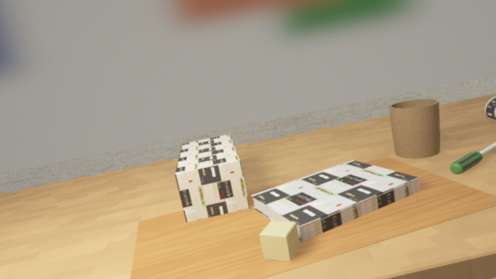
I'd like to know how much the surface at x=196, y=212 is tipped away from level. 90°
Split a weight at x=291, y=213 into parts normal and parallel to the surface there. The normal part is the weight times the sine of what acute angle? 90°
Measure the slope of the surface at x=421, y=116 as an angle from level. 89°
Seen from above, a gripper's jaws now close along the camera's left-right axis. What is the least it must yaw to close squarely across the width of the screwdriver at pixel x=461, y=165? 58°
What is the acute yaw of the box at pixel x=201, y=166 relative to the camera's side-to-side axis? 83°
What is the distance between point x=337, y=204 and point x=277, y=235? 0.110 meters
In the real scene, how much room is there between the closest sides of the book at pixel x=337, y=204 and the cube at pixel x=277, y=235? 0.011 meters
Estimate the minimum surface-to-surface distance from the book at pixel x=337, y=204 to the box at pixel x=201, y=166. 0.005 meters
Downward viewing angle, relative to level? 12°
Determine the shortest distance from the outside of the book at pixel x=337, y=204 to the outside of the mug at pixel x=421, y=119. 0.094 meters
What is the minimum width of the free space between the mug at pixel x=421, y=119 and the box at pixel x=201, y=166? 0.279 meters
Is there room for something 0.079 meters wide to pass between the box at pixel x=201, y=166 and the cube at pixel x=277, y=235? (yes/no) yes
